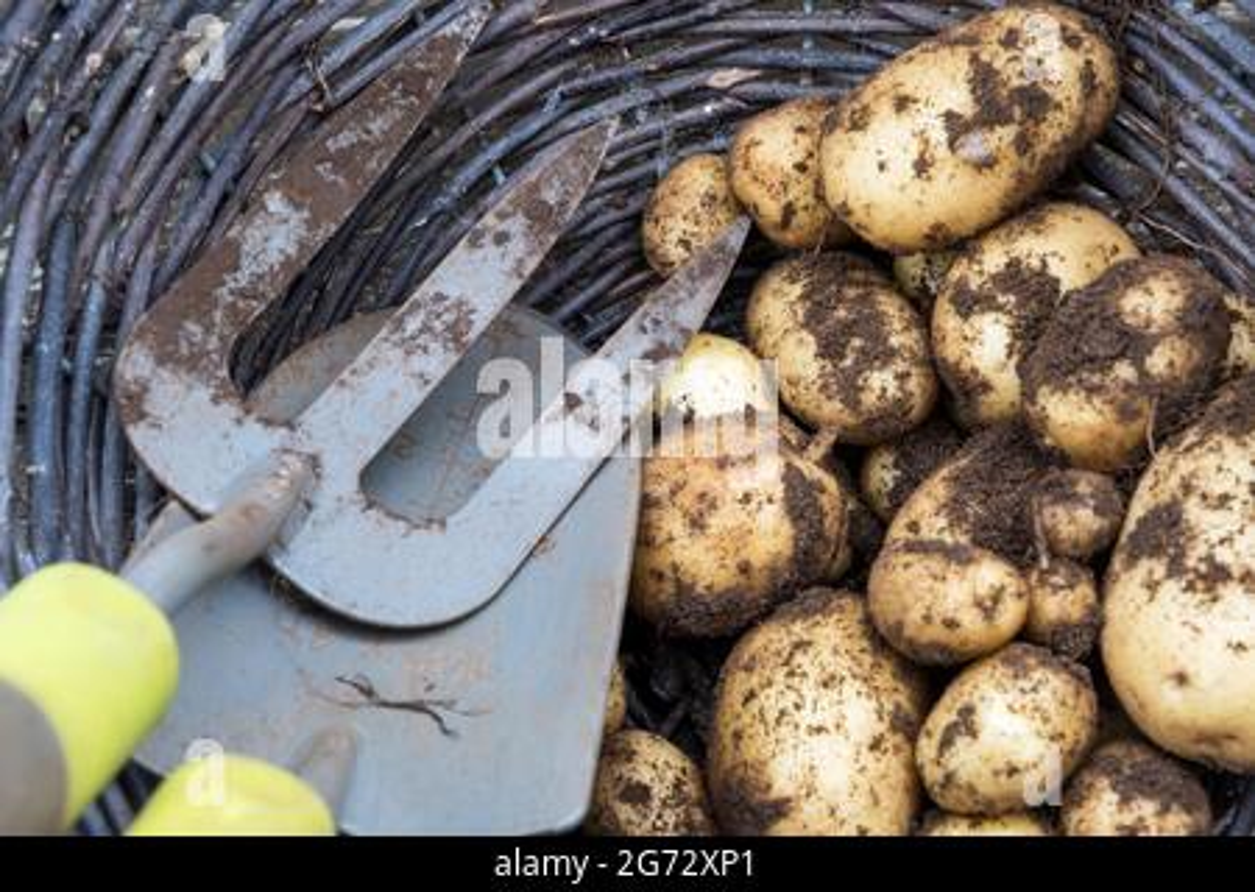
**What's the dirty potato seen at x=815, y=726's width? I need it in centimetres.**
4.9 cm.

